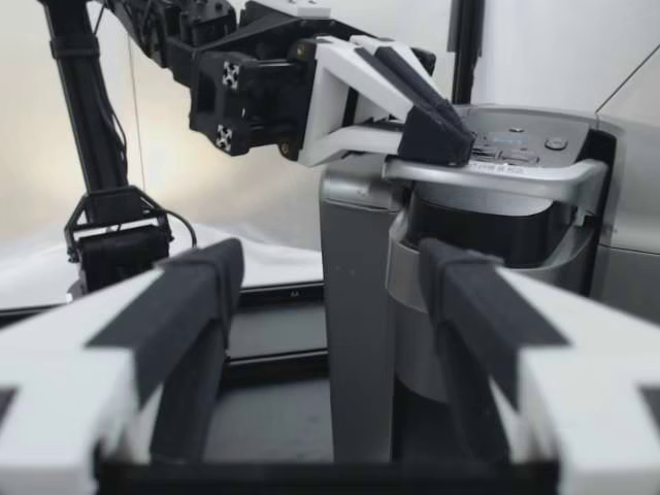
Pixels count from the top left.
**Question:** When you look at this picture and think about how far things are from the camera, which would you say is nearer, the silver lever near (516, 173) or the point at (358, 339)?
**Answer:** The silver lever near (516, 173).

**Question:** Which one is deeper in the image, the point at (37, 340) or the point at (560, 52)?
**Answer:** The point at (560, 52).

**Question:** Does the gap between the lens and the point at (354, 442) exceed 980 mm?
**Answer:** Nope.

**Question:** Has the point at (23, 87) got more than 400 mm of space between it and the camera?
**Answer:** Yep.

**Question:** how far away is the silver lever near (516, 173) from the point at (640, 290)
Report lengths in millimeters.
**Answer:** About 116 mm.

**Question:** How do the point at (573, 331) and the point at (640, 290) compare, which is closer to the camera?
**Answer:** The point at (573, 331).

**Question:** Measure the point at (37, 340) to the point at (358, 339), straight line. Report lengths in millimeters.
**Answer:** About 388 mm.

